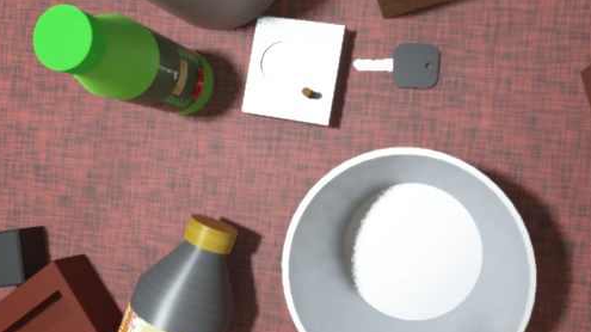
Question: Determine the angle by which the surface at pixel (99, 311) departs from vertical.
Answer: 0°

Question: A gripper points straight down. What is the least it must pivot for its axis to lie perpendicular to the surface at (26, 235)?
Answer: 90°

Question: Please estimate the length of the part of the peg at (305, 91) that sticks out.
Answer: 1.6 cm

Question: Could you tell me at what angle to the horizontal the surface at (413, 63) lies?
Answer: 0°

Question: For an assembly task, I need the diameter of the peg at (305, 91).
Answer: 0.6 cm

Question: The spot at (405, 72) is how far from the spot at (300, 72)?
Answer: 6.4 cm

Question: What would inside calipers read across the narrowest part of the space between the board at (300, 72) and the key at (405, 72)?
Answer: 0.7 cm

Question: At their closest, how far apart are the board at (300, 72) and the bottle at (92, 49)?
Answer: 2.8 cm

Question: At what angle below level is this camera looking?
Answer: 76°

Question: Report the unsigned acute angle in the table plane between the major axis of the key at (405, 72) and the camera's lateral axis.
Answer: 4°

